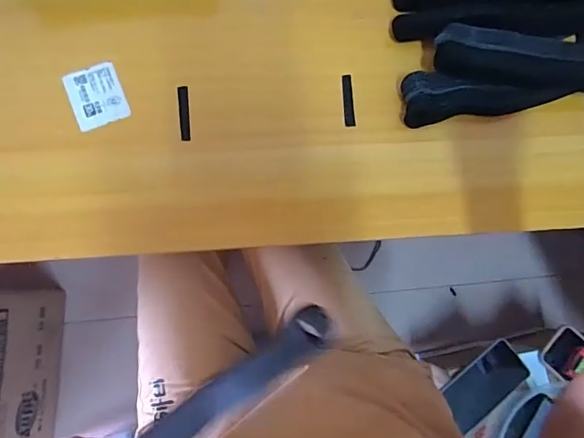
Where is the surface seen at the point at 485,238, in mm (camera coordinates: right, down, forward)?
(392, 38, 915)

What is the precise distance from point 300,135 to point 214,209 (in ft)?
0.362

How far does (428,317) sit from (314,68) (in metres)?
0.680

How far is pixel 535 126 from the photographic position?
453mm

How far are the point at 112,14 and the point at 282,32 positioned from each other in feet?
0.559

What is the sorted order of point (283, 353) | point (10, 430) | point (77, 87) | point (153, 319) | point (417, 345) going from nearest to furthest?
1. point (283, 353)
2. point (77, 87)
3. point (153, 319)
4. point (10, 430)
5. point (417, 345)

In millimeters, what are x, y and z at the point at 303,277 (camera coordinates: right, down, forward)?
(12, 62, 485)

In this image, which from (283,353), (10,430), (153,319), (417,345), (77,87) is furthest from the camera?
(417,345)

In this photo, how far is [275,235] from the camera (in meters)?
0.445

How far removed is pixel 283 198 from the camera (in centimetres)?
44.1

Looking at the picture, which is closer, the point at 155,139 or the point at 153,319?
the point at 155,139

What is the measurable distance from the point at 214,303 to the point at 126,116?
21.6 centimetres

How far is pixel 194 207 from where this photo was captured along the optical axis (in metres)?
0.432

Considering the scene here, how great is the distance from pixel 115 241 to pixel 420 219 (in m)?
0.293

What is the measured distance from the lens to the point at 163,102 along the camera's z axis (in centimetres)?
43.2

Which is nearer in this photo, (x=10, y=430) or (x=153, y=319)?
(x=153, y=319)

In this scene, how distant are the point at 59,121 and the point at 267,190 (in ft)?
0.672

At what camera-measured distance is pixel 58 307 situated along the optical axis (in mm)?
841

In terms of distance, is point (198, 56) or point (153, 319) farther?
point (153, 319)

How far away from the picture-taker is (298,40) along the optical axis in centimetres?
45.6

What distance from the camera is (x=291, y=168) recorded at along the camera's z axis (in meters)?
0.439

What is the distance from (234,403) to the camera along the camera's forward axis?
10.33 inches

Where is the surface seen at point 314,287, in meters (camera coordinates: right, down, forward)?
(0.024, 0.074, 0.487)
